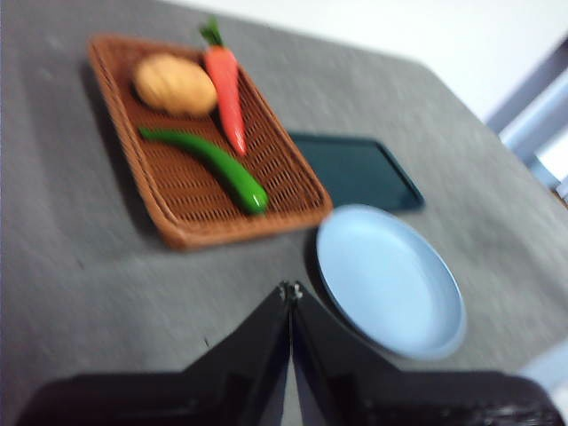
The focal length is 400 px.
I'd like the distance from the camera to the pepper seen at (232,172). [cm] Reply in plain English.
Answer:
The range from the camera to the pepper seen at (232,172) is 42 cm.
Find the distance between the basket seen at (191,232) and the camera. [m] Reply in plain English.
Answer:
The z-distance from the camera to the basket seen at (191,232) is 0.32 m.
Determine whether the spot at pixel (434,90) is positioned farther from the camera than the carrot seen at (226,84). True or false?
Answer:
True.
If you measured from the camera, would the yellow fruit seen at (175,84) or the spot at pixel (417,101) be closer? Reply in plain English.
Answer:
From the camera's viewpoint, the closer of the yellow fruit seen at (175,84) and the spot at pixel (417,101) is the yellow fruit seen at (175,84).
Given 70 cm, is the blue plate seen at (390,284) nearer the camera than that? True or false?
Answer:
True.
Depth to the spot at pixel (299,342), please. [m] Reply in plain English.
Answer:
From where the picture was taken, the spot at pixel (299,342) is about 0.10 m away.
